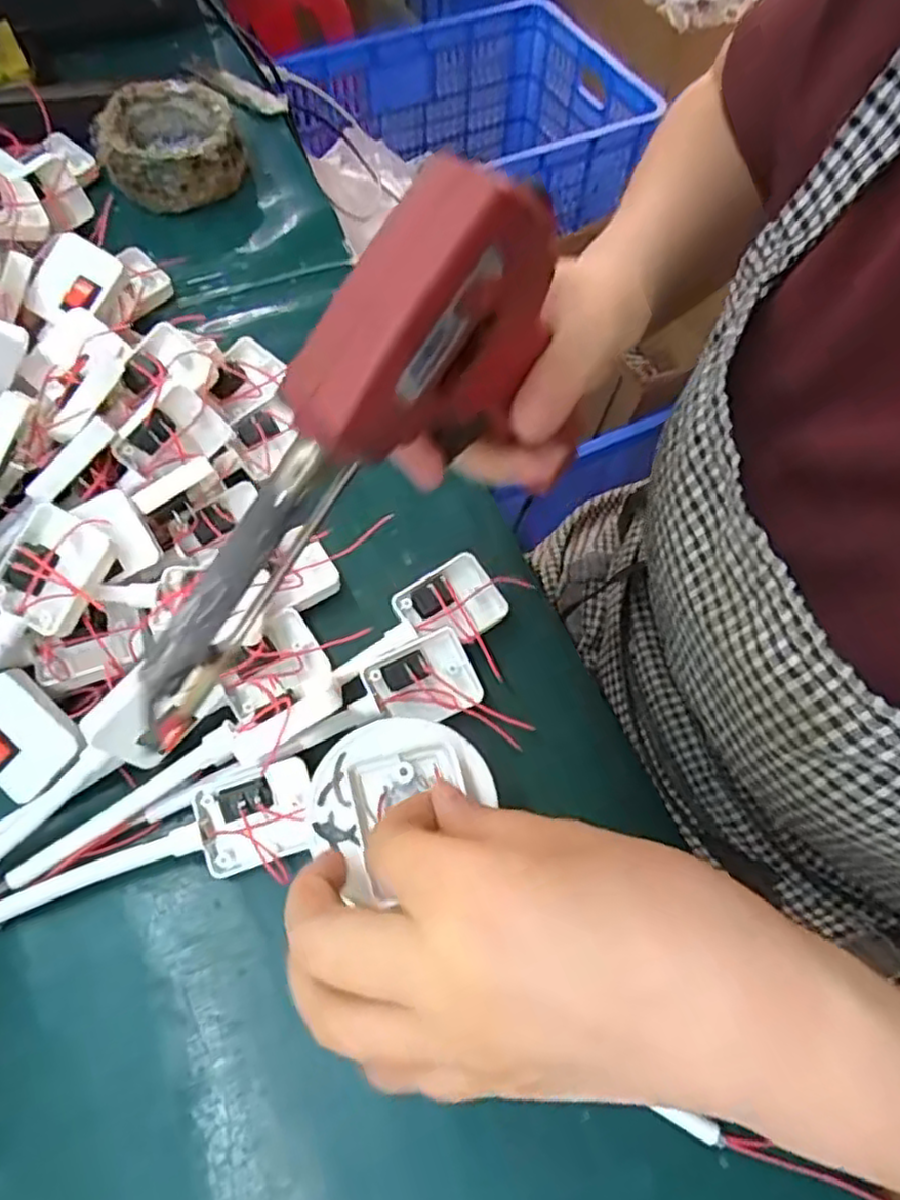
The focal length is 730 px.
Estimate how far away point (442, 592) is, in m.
0.343
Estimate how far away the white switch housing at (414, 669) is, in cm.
32.9
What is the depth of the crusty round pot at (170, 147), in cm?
48.8
